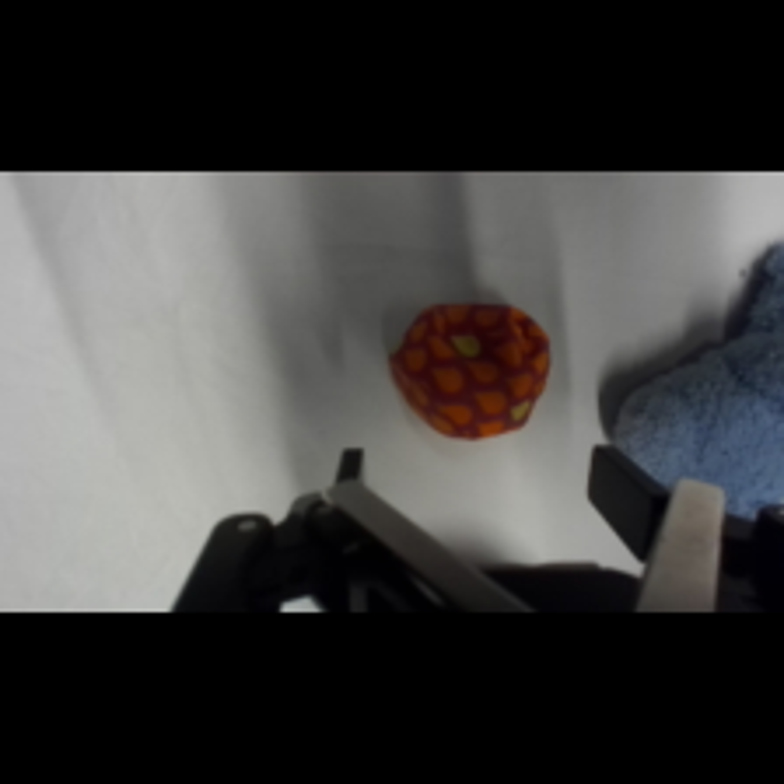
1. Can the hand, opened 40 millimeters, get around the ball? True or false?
false
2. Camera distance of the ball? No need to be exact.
175 millimeters
